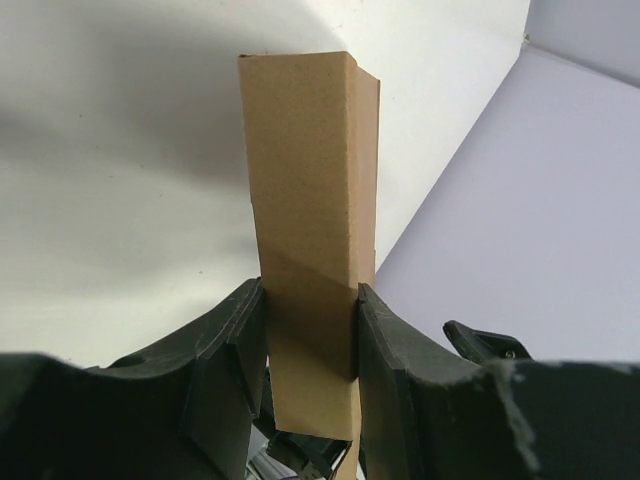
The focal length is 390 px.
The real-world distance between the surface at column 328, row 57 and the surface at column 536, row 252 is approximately 76.4 cm.
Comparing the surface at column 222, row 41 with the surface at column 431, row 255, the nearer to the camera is the surface at column 222, row 41.
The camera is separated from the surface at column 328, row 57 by 9.9 cm.
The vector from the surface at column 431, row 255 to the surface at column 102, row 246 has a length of 68.7 cm.
